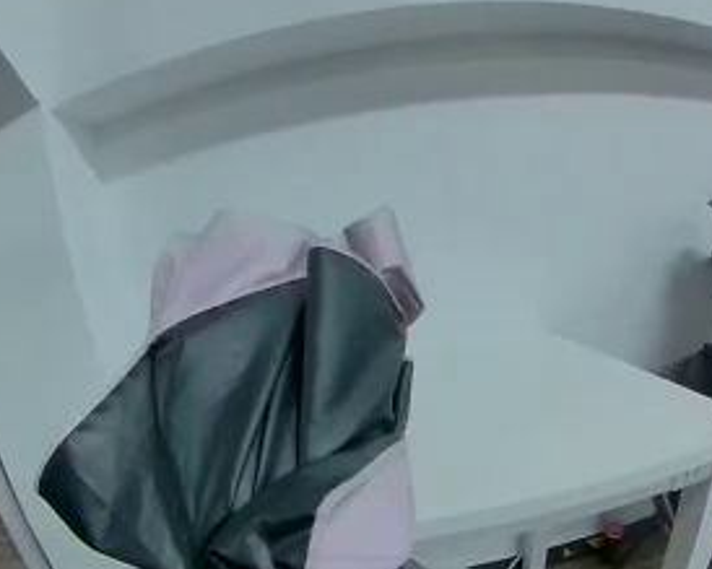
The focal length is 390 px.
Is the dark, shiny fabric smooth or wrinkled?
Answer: Wrinkled
Checking: how far is the crumpled canopy at (253, 396) from my camera right now? Tell me briefly.
Answer: Looks like 8.8 centimetres.
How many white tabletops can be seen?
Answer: Just one
How far are the point at (255, 398) and the crumpled canopy at (253, 396) from each other? Tell me briefly.
Answer: Somewhere around 0.1 centimetres.
How far into the scene is the point at (190, 346), counting from the camera? Answer in a sentence.
Answer: Its depth is about 9.1 centimetres.
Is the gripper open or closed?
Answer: Can't tell, no gripper visible
